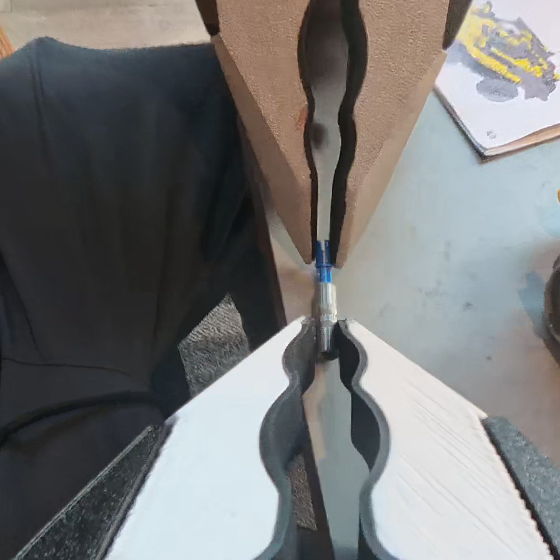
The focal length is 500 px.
The camera's distance to point column 213, row 74 comes out to 39 centimetres.
Of point column 300, row 456 and point column 73, row 144, the more distant from the viewpoint is point column 73, row 144.
The actual distance between point column 300, row 456 and point column 216, row 261 is close to 24 centimetres.
The distance from point column 73, row 144 to point column 213, row 74 is 11 centimetres.
distance from point column 240, row 233 to point column 213, row 168 is roughly 5 centimetres
